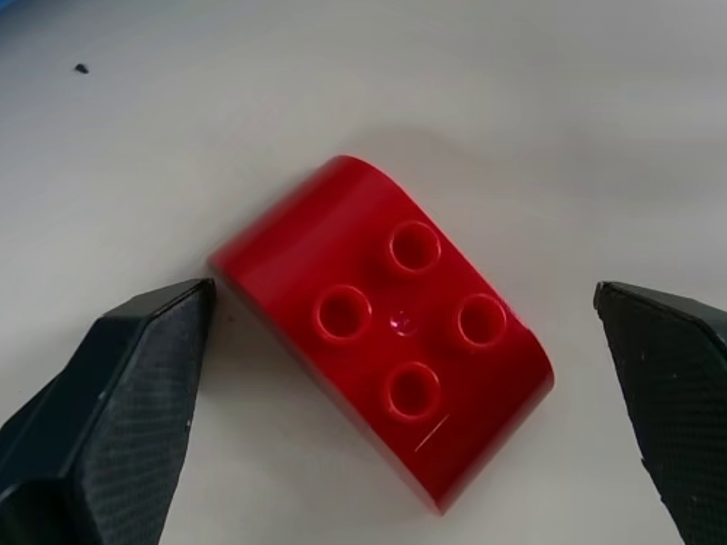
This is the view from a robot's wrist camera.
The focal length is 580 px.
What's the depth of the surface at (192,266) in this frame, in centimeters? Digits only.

10.2

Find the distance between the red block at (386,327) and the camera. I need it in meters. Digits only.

0.092

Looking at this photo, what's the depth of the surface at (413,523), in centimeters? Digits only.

10.2

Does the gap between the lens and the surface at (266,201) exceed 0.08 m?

Yes

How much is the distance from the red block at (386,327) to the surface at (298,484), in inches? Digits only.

1.3

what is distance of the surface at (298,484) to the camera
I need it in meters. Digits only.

0.100

